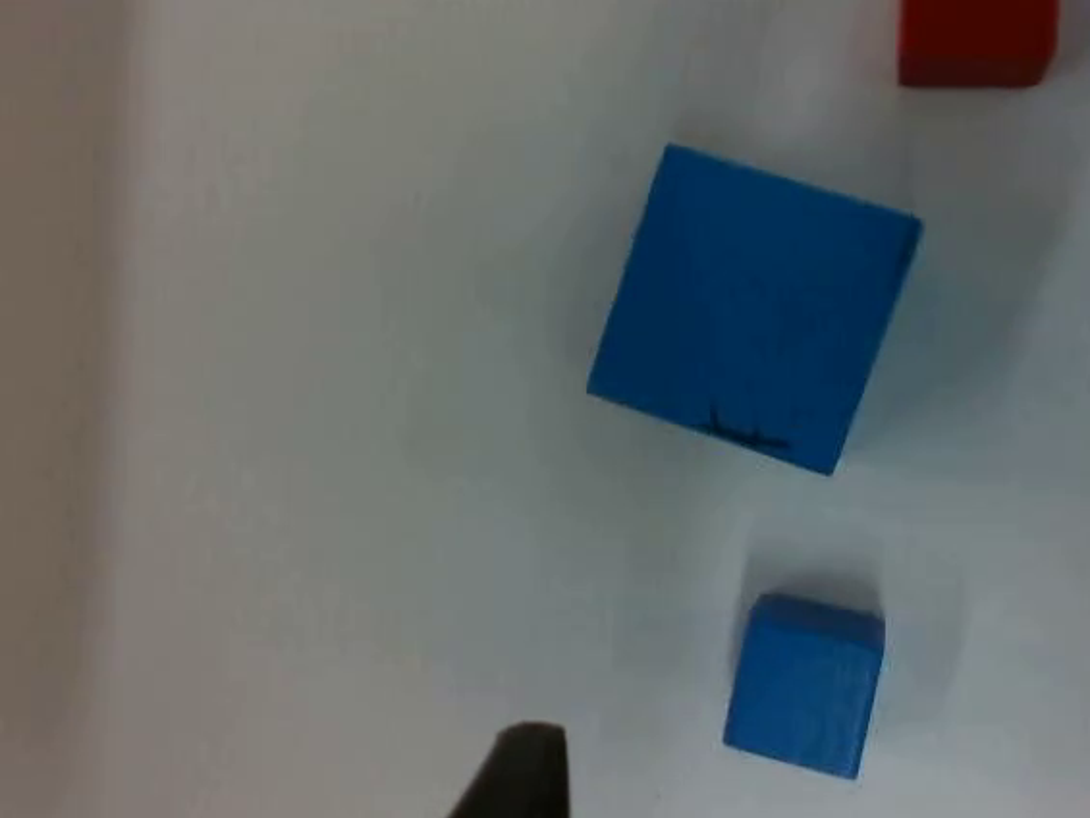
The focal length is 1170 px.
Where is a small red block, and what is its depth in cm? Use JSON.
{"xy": [979, 39], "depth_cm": 24.4}
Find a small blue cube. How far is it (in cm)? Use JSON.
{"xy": [809, 683], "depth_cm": 25.8}
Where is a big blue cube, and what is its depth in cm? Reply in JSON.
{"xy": [753, 307], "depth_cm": 23.4}
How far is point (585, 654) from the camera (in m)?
0.297
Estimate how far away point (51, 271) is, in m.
0.321
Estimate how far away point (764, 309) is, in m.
0.234
